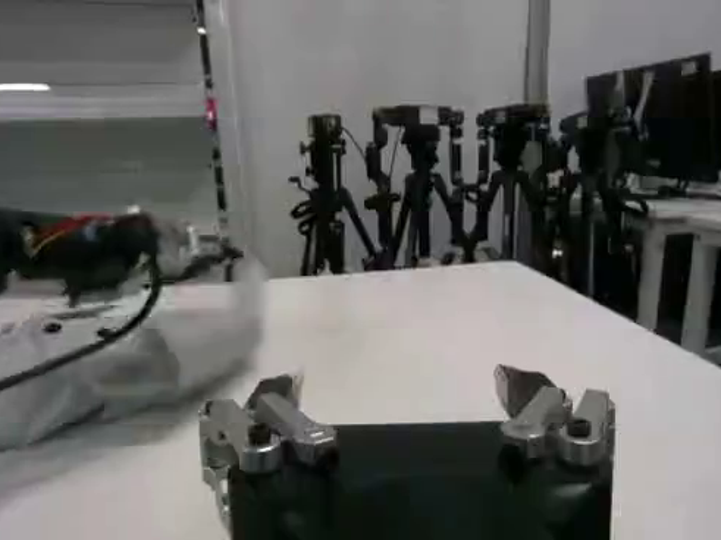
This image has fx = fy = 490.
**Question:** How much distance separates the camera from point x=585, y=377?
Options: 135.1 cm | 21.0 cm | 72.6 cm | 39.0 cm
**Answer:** 39.0 cm

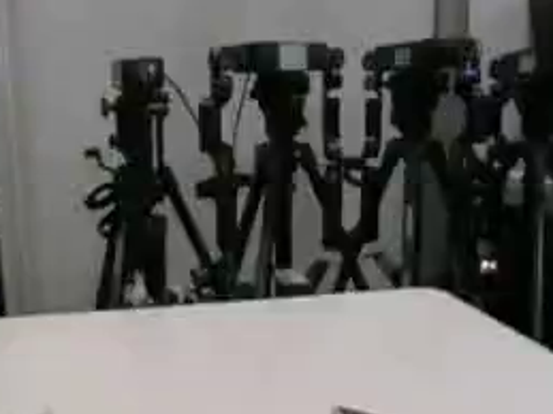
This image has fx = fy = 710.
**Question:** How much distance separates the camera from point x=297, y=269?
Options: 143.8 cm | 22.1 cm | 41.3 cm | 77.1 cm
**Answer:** 143.8 cm

